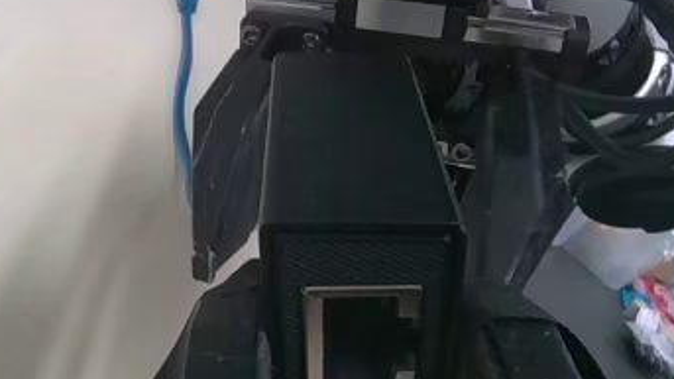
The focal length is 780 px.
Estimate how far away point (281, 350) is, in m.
0.08
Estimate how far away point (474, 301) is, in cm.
8.2
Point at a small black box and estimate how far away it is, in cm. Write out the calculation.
Location: (362, 240)
Edges: (268, 322), (452, 322)
Size in pixels = 452 - 268 = 184 px
Physical size ≈ 1.9 cm
Distance = focal length × physical size / size in pixels = 780 × 1.9 / 184 = 8.1 cm
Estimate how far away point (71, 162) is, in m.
0.32
